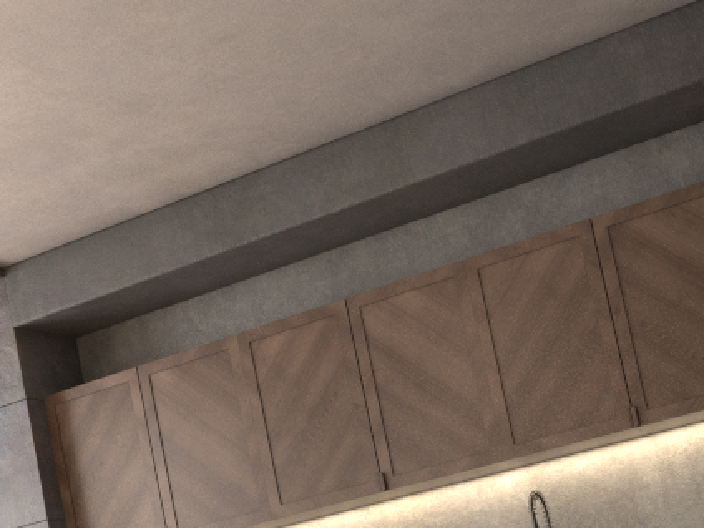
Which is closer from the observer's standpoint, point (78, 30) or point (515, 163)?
point (78, 30)

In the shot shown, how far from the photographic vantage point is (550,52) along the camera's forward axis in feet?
19.8

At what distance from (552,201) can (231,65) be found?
5.52 ft

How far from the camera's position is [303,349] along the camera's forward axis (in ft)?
21.4

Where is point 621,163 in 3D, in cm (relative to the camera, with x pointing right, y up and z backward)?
(114, 41, -637)

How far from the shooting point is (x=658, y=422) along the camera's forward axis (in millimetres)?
5784

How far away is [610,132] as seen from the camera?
6136 millimetres

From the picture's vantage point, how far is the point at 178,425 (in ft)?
22.2

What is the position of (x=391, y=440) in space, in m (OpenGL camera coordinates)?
(0.17, -0.75, -6.27)

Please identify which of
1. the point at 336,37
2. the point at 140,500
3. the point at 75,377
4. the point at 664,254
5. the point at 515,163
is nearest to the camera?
the point at 336,37

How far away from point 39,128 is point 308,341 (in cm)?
154

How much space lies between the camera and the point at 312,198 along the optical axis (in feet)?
21.2

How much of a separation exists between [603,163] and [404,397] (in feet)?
4.26

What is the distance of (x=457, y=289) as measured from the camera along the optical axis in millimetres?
6241

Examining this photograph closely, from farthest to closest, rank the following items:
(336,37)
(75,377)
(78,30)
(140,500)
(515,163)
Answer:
(75,377)
(140,500)
(515,163)
(336,37)
(78,30)

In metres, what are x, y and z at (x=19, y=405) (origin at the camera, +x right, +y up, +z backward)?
(-1.60, -0.68, -7.03)

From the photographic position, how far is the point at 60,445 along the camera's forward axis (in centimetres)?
706

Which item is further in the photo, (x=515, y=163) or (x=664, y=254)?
(x=515, y=163)

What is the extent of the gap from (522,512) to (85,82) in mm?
2573

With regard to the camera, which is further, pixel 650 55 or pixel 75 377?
pixel 75 377

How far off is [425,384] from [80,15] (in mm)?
2201

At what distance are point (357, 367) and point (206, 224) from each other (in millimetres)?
964

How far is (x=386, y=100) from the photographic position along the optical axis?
20.2 ft
